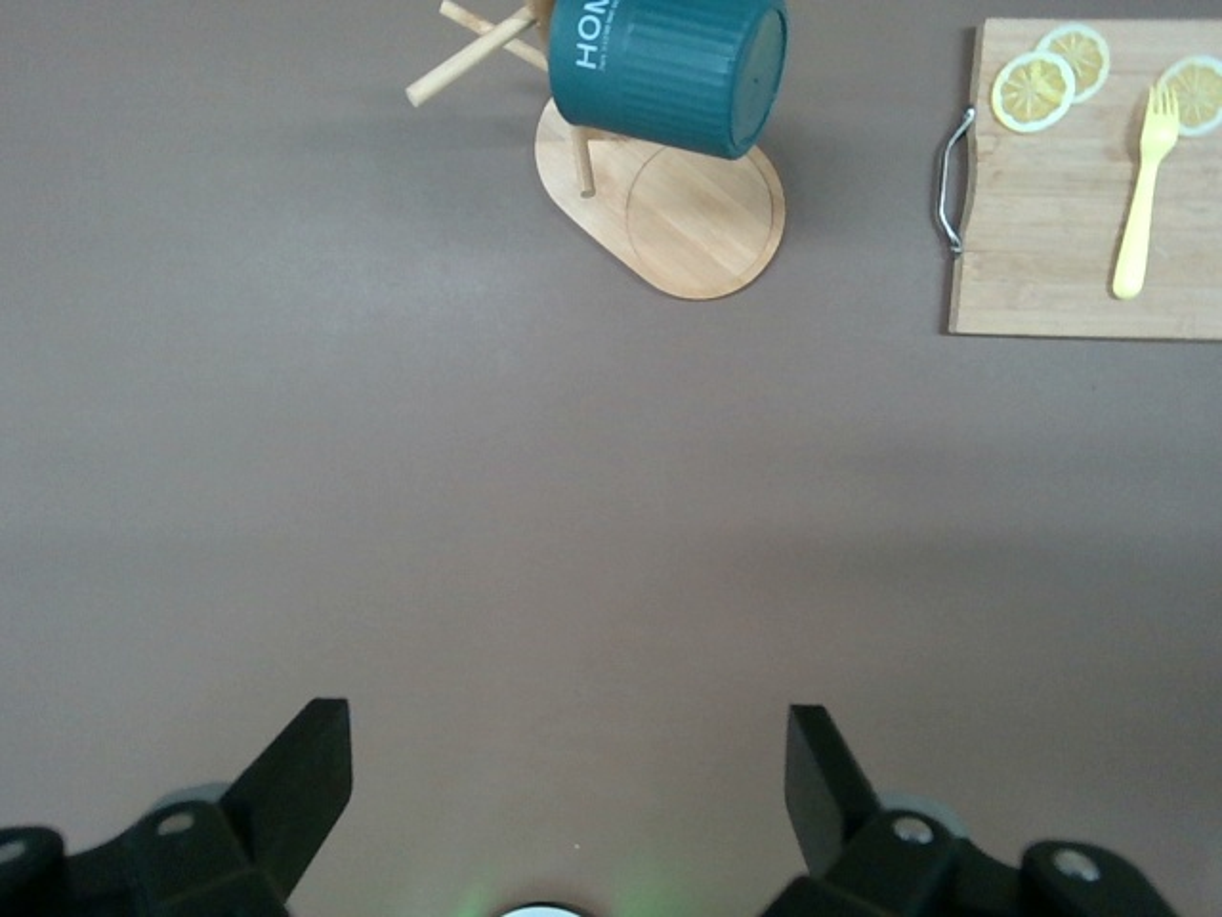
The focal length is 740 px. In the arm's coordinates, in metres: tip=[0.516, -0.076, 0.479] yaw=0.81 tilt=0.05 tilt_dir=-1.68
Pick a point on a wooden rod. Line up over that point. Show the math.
Wooden rod: pixel (443, 75)
Where the gripper would land: (627, 471)
Error right in the picture ≈ -0.081 m
Error up in the picture ≈ 0.235 m
Picture right, in the arm's axes = (cos(yaw), sin(yaw)) = (cos(0.81), sin(0.81)) = (0.689, 0.724)
Picture up, in the arm's axes = (-sin(yaw), cos(yaw)) = (-0.724, 0.689)
Move = error right × picture right + error up × picture up = -0.081 × (0.689, 0.724) + 0.235 × (-0.724, 0.689) = (-0.226, 0.103) m
New position = tip + move = (0.516, -0.076) + (-0.226, 0.103) = (0.290, 0.027) m
Length of the move = √((-0.226)² + 0.103²) = 0.248 m
Lined up to begin with (within 0.02 m)? 0.248 ≥ 0.02, so no
